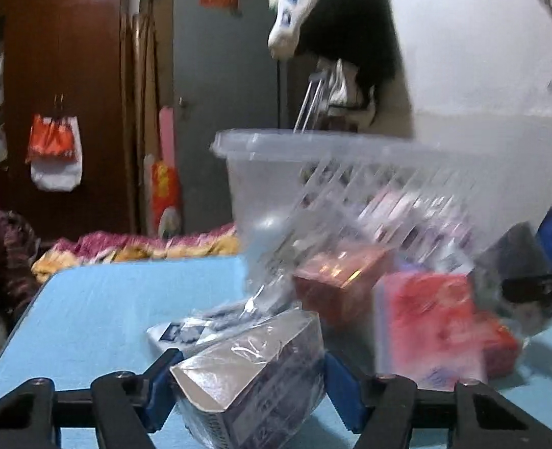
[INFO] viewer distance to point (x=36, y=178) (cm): 194.9
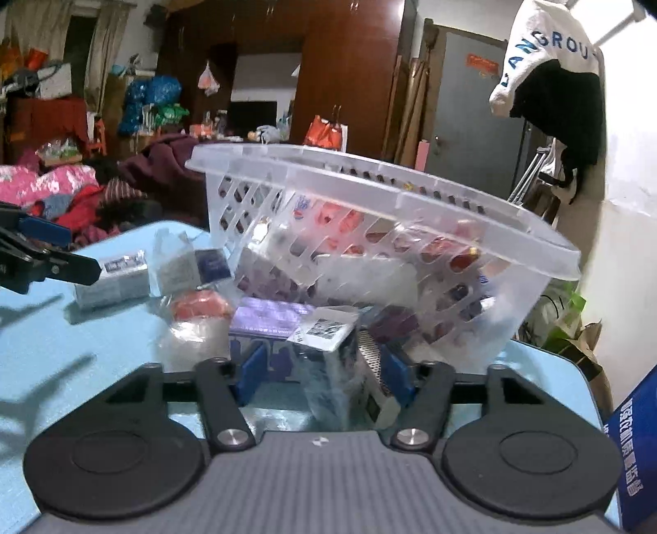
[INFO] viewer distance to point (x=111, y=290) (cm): 21.2
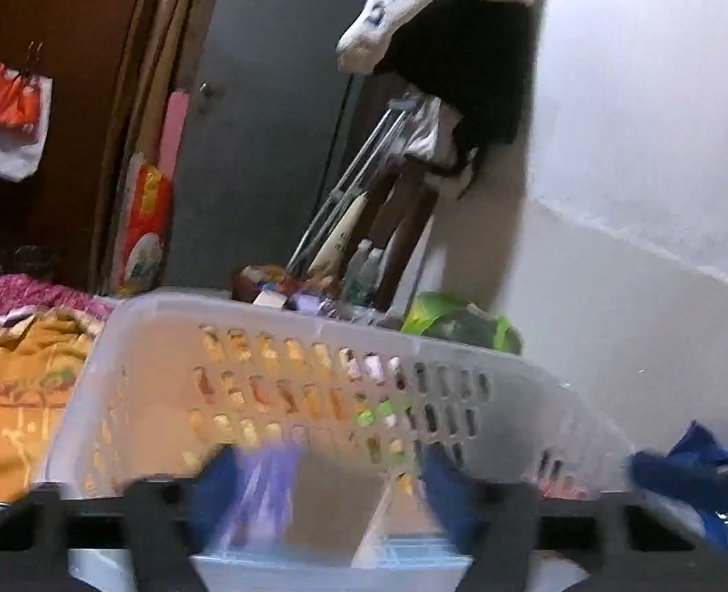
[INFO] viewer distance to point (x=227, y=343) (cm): 27.0
